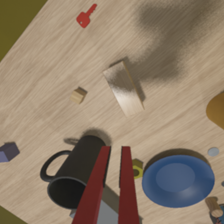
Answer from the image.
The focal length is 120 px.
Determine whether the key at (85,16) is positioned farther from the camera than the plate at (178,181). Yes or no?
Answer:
No
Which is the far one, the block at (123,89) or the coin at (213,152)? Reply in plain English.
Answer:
Seen from the camera, of the block at (123,89) and the coin at (213,152) the further one is the coin.
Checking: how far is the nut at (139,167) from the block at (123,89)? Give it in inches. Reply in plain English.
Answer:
The straight-line distance between the nut at (139,167) and the block at (123,89) is 7.6 in.
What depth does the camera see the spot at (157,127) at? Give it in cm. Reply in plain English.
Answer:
The camera is separated from the spot at (157,127) by 26.1 cm.
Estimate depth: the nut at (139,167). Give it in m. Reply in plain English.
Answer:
From where the picture was taken, the nut at (139,167) is about 0.287 m away.
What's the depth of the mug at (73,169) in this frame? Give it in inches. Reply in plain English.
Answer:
The estimated depth of the mug at (73,169) from the camera is 8.1 in.
